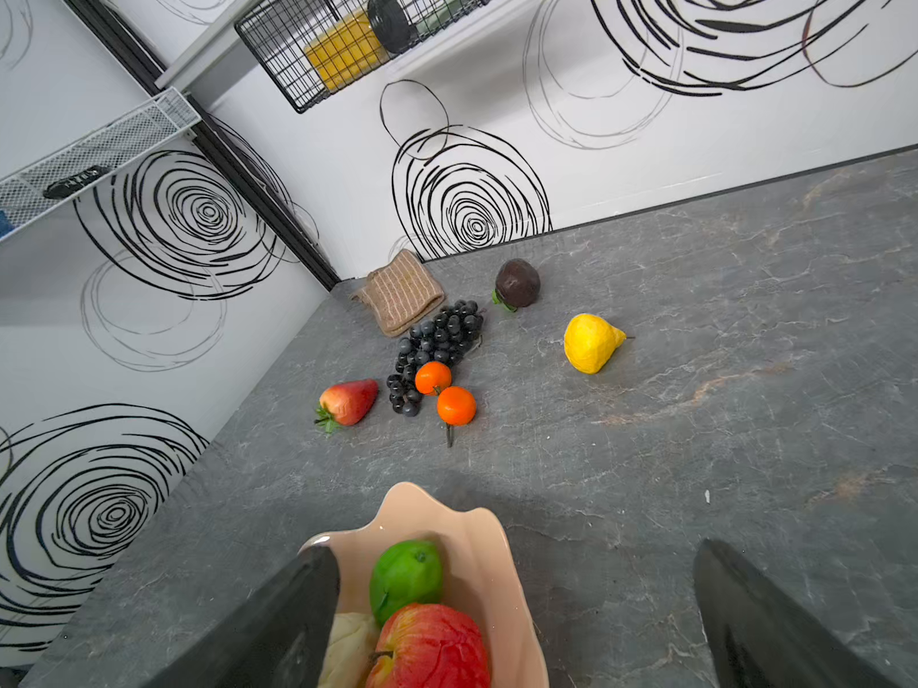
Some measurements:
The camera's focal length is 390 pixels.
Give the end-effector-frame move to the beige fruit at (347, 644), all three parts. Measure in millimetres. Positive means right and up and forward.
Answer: -111, -202, 86
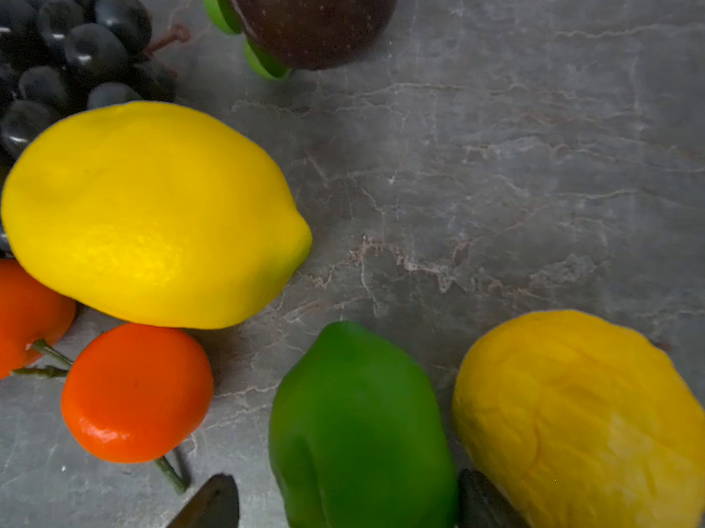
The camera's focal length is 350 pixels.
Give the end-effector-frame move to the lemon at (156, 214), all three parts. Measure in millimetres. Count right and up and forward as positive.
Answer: -44, 64, 23
